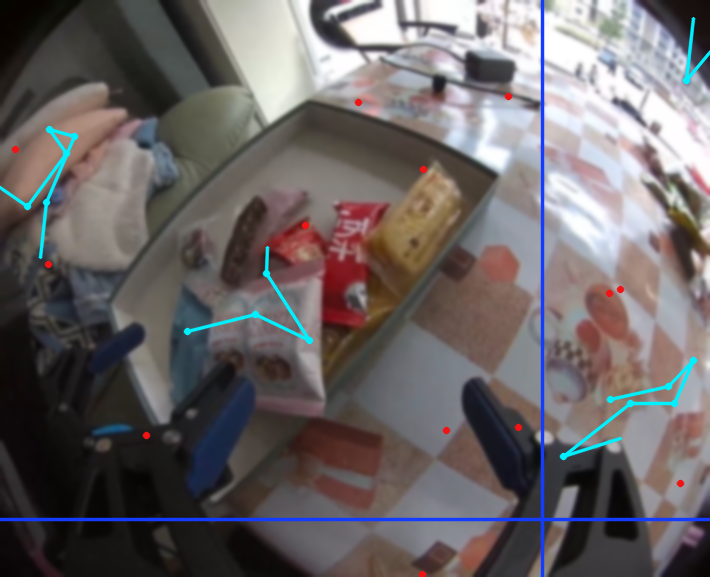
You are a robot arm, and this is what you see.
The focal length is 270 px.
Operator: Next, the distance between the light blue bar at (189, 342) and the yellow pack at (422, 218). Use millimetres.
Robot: 161 mm
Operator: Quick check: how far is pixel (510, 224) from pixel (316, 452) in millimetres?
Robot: 212 mm
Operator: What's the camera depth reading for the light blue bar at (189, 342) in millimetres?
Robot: 145 mm
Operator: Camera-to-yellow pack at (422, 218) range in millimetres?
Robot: 155 mm
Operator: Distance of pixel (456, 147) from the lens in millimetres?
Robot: 213 mm
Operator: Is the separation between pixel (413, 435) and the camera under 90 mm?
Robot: Nope
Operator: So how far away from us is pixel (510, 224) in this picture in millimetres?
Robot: 180 mm
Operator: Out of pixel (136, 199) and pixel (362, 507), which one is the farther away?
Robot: Pixel (136, 199)
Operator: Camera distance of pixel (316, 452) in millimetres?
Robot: 152 mm
